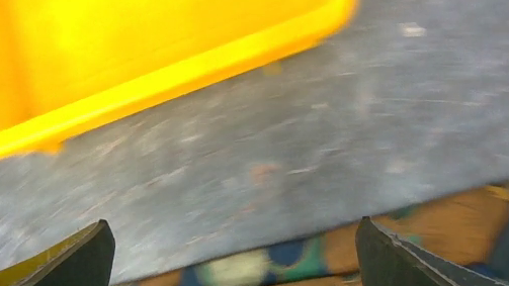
**Question:** Is 31 cm more than the distance from the fingertips to the yellow tray located at (115, 38)? Reply YES or NO.
**Answer:** YES

